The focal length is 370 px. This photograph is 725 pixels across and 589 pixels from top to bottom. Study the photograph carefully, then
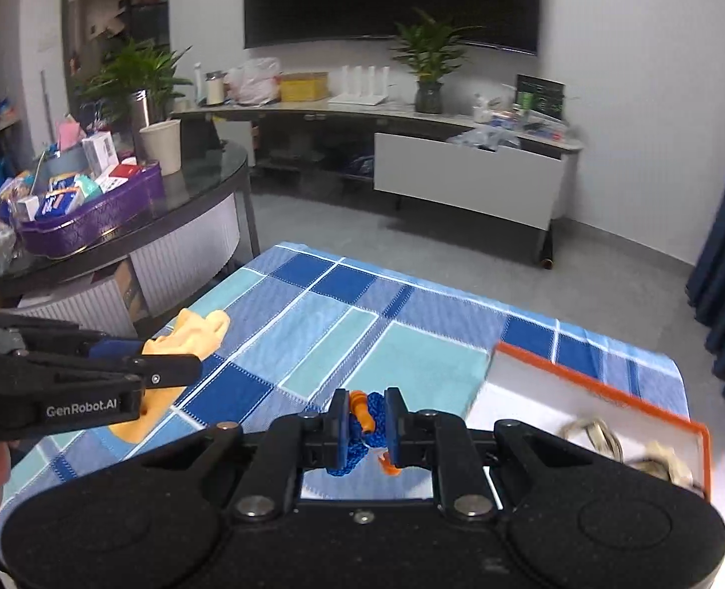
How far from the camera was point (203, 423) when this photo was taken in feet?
0.90

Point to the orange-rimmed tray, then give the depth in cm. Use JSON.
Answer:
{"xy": [600, 393], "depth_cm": 24.7}

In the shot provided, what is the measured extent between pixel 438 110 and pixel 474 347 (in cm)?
108.7

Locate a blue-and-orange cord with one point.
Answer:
[369,417]

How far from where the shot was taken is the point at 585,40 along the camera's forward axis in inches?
35.85

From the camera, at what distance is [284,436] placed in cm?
8.0

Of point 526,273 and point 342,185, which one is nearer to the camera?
point 526,273

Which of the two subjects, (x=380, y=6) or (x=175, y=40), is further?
(x=175, y=40)

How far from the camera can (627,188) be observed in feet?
3.69

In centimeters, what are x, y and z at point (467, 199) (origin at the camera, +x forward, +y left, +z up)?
(108.2, -31.9, 29.2)

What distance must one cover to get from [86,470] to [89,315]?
1.048 ft

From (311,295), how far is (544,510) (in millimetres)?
378

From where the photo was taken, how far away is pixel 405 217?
1.42 m

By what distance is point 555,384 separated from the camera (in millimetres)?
268

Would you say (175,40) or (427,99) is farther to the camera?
(175,40)

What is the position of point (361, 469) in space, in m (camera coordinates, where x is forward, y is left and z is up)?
(0.246, 0.001, -0.126)

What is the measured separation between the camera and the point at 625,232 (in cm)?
121.9

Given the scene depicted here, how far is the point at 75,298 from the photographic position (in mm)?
429

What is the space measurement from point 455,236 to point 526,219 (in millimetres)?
323
